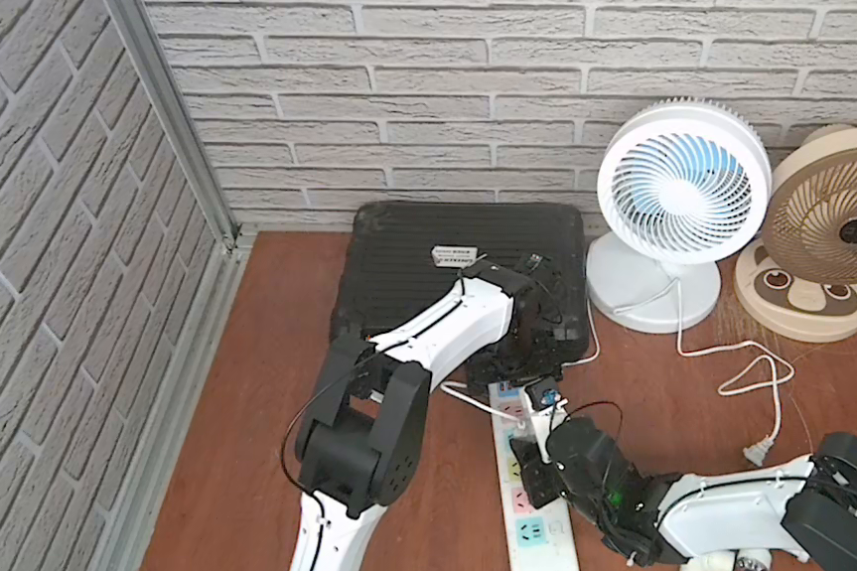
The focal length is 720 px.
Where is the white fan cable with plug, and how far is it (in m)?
(759, 456), 0.943 m
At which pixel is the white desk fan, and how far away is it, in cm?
(680, 201), 93.8 cm
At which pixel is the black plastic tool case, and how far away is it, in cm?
(398, 254), 108.8 cm
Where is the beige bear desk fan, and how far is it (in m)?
(851, 210), 0.920 m
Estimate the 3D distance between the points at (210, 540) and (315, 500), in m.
0.39
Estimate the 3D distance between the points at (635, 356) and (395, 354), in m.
0.53
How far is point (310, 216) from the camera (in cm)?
124.9
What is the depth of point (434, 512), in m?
0.92
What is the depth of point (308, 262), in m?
1.20
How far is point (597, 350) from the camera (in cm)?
107.3
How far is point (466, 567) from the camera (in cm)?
87.5
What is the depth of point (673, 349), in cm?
107.6
